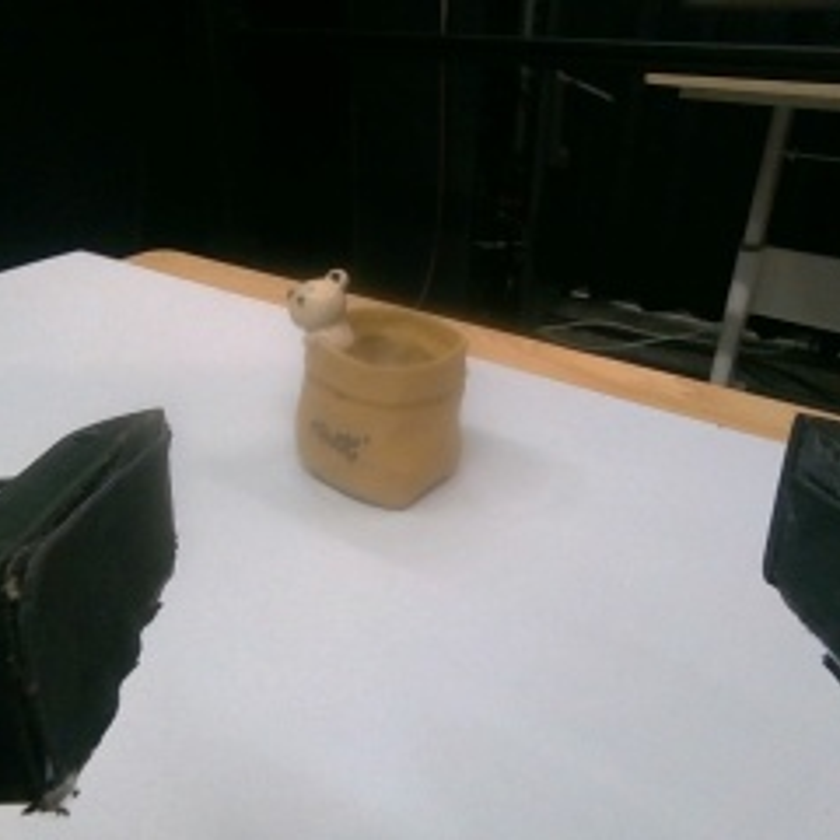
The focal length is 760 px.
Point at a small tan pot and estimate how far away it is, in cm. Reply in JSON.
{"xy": [383, 386], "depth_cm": 33.6}
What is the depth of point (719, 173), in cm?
199.5
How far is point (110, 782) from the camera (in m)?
0.241
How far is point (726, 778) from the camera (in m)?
0.242
